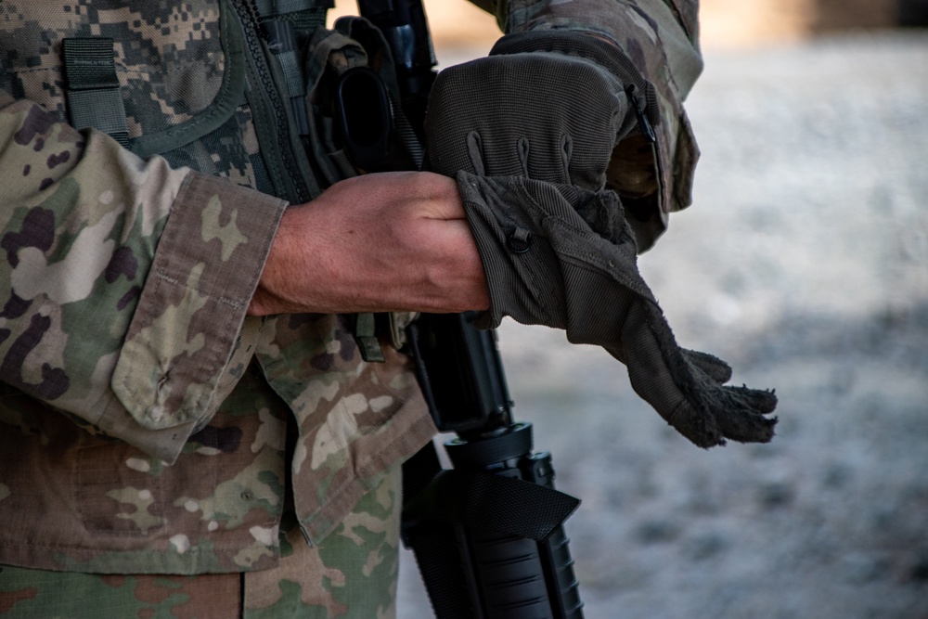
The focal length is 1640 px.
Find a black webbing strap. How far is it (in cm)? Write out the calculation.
Location: (94, 87)
Edges: (80, 38), (123, 146)
Size in the image = √((123 − 80)² + (146 − 38)²) = 116 px
Real size ≈ 5.7 cm
Depth = focal length × real size / size in the image = 1640 × 5.7 / 116 = 80.6 cm
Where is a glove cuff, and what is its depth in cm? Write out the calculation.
Location: (586, 52)
Edges: (506, 35), (656, 93)
Size in the image = √((656 − 506)² + (93 − 35)²) = 161 px
Real size ≈ 8.3 cm
Depth = focal length × real size / size in the image = 1640 × 8.3 / 161 = 84.5 cm
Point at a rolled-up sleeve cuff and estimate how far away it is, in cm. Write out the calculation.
Location: (190, 312)
Edges: (143, 448), (235, 186)
Size in the image = √((235 − 143)² + (448 − 186)²) = 278 px
Real size ≈ 12.8 cm
Depth = focal length × real size / size in the image = 1640 × 12.8 / 278 = 75.5 cm
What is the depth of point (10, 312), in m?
0.741
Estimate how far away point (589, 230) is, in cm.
75.9
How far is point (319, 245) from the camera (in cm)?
76.9
